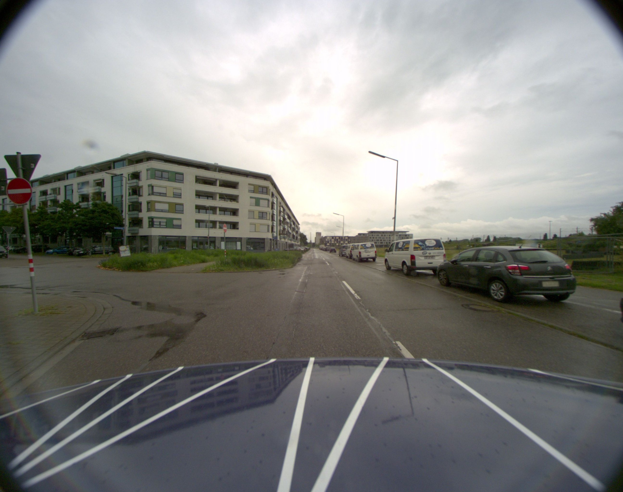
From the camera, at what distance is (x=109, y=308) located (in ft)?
20.3

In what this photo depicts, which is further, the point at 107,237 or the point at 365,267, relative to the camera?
the point at 107,237

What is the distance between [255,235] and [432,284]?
138ft

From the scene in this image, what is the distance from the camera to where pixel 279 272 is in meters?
15.3

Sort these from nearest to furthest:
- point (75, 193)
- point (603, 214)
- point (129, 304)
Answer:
point (129, 304) < point (603, 214) < point (75, 193)

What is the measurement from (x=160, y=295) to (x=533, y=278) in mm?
11064

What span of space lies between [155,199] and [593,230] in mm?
71802

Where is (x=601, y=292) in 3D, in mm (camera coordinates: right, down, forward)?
(9753, 1502, 7375)

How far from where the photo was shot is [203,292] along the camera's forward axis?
8184mm

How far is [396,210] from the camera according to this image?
687 inches

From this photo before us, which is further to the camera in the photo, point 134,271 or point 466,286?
point 134,271

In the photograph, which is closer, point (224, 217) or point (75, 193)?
point (224, 217)

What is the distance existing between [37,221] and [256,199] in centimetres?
3839

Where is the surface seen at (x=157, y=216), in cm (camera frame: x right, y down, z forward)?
(-2690, -556, 3794)

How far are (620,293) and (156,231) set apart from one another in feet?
158

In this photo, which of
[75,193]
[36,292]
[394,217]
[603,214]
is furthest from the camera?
[75,193]

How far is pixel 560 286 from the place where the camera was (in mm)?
5342

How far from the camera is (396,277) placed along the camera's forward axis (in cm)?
1206

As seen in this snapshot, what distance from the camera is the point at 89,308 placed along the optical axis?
616cm

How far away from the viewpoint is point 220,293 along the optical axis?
318 inches

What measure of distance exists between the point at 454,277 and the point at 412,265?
3.23 metres

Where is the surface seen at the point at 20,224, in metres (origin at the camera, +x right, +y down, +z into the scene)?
(-58.08, -4.78, 43.47)

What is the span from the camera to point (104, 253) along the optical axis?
3368cm
